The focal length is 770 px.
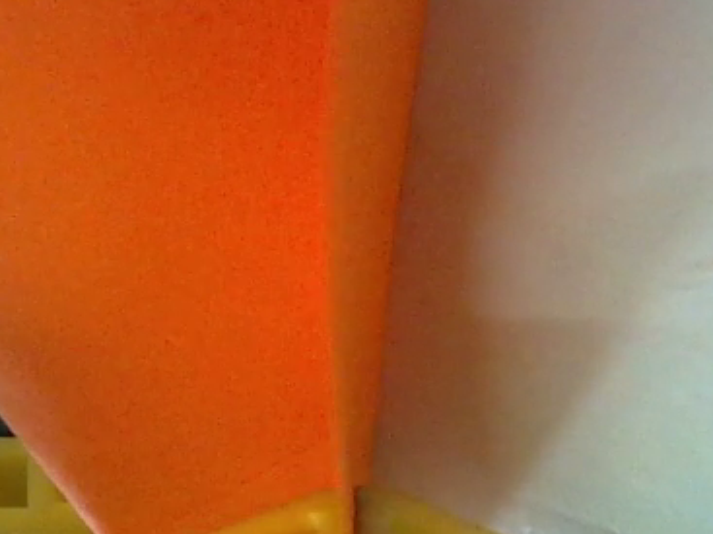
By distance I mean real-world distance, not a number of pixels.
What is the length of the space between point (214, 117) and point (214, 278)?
18 mm

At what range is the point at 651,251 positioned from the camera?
0.247 feet

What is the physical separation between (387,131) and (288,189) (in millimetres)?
14

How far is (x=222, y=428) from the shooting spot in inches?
3.71

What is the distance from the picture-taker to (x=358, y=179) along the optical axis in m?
0.084

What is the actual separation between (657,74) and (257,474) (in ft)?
0.216

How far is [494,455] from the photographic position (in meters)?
0.100

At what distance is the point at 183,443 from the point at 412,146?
0.153 ft

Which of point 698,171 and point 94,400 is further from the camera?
point 94,400

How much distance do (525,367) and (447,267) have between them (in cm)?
1.5

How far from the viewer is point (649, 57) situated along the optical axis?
0.069 metres

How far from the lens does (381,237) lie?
3.71 inches

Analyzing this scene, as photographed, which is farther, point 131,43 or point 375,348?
point 375,348

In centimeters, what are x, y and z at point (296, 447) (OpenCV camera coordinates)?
(-0.7, 2.2, 9.5)

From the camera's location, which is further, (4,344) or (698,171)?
(4,344)

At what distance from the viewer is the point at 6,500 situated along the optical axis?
123mm

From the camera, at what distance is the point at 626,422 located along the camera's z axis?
0.084 meters

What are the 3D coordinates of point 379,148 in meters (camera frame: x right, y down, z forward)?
(0.003, -0.013, 0.086)

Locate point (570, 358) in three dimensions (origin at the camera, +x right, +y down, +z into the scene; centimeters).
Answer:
(2.4, 1.0, 8.6)

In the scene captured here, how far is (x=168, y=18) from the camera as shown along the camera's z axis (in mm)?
74

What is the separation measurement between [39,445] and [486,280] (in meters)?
0.062
